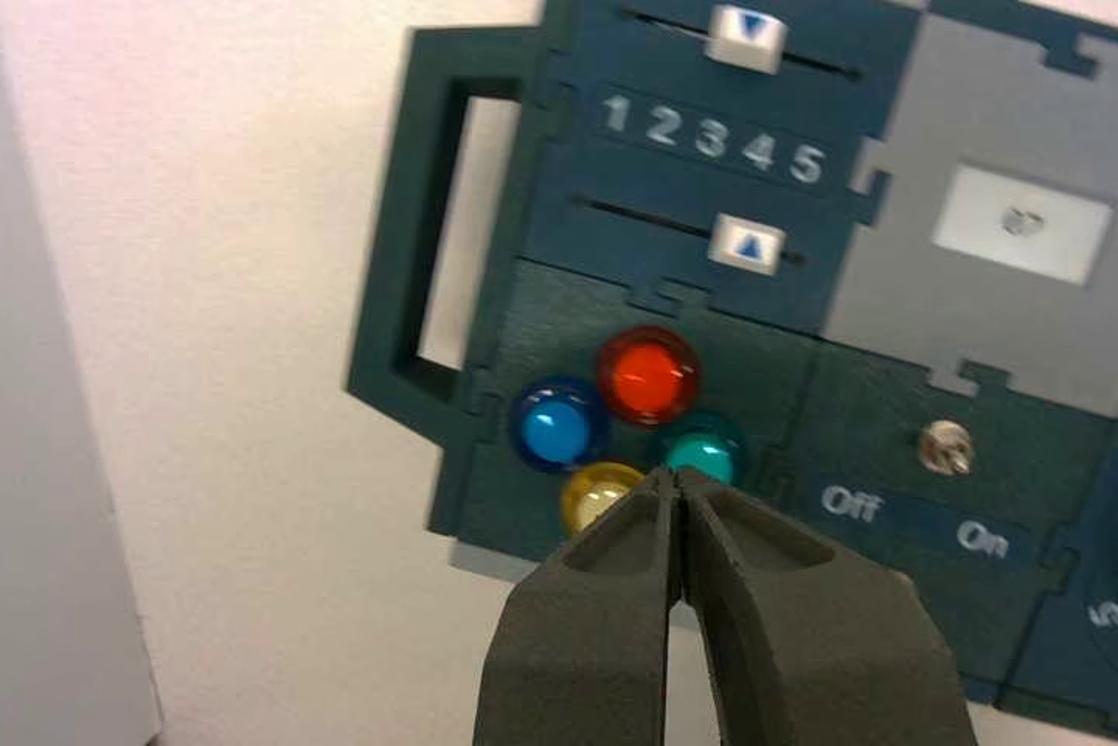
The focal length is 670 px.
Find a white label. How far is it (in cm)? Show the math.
Pixel: (1028, 226)
Edge pixels: (944, 203), (1100, 246)
Span in pixels = √((1100 − 944)² + (246 − 203)²) = 162 px
Actual span ≈ 4.2 cm
Depth = focal length × actual span / span in pixels = 670 × 4.2 / 162 = 17.4 cm
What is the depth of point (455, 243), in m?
0.30
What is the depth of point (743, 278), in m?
0.18
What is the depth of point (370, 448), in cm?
32.1
